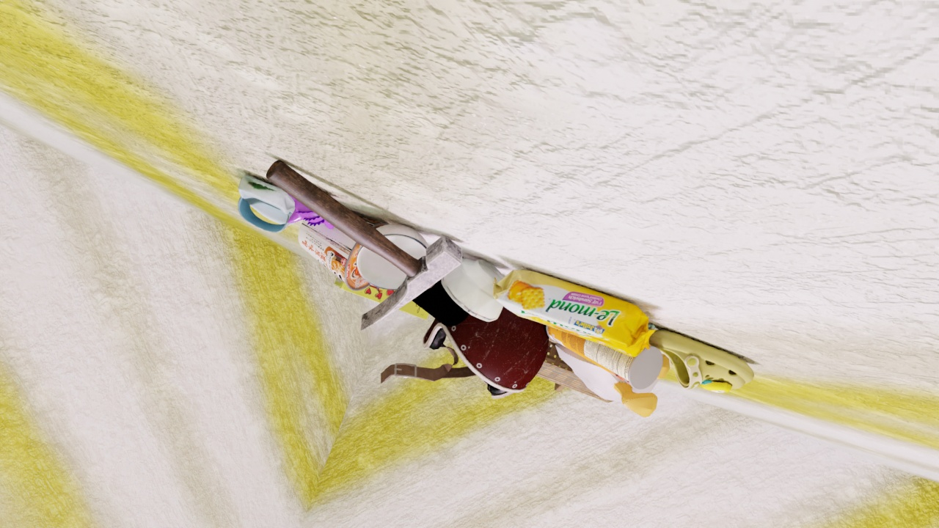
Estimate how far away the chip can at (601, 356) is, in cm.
117.2
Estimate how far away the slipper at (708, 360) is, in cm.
112.1
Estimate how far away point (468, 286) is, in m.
1.066
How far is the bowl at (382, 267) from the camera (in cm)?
106.3
